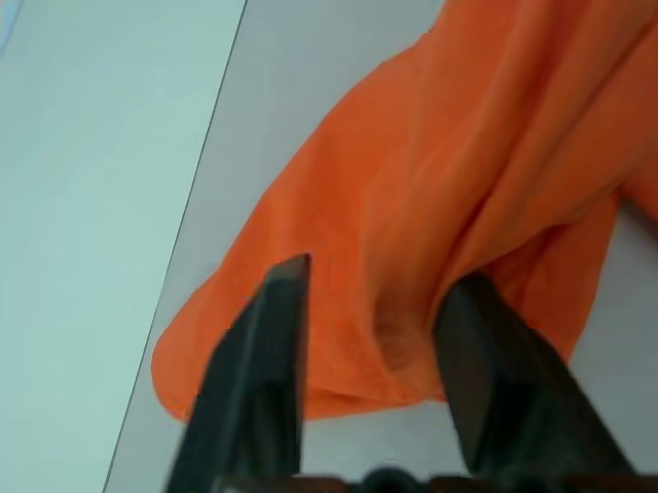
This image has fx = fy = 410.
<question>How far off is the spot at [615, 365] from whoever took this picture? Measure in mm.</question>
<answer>It's about 132 mm away.</answer>
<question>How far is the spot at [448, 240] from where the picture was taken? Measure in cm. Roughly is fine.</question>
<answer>Somewhere near 7 cm.</answer>
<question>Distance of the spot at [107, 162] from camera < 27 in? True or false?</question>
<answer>true</answer>
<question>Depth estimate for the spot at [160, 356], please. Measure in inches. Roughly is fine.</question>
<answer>Roughly 9 in from the viewpoint.</answer>
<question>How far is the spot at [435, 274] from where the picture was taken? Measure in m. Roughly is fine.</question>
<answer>Depth: 0.08 m.</answer>
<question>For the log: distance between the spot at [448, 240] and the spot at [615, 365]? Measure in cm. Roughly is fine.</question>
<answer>About 10 cm.</answer>
